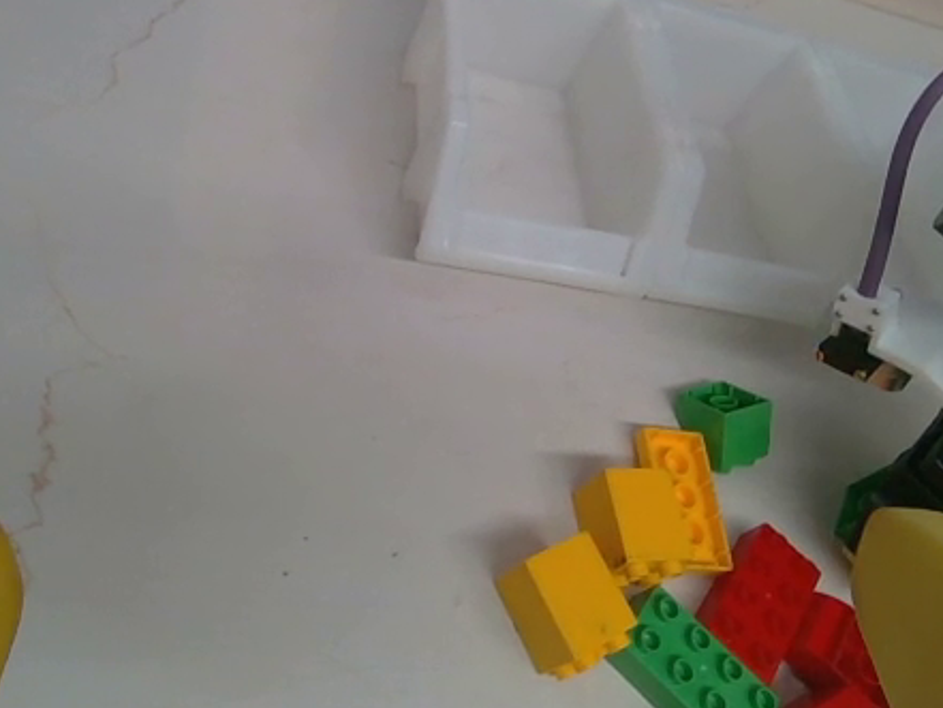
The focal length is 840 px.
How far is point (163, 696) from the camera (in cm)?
28.0
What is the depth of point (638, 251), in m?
0.408
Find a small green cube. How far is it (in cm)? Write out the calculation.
Pixel: (725, 422)
Edge pixels: (714, 380), (743, 468)
Apparent size = sqrt((743 - 714)**2 + (468 - 380)**2) = 93 px
Actual size ~ 4.5 cm
Depth = focal length * actual size / apparent size = 840 * 4.5 / 93 = 40.6 cm
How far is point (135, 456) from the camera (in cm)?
32.3
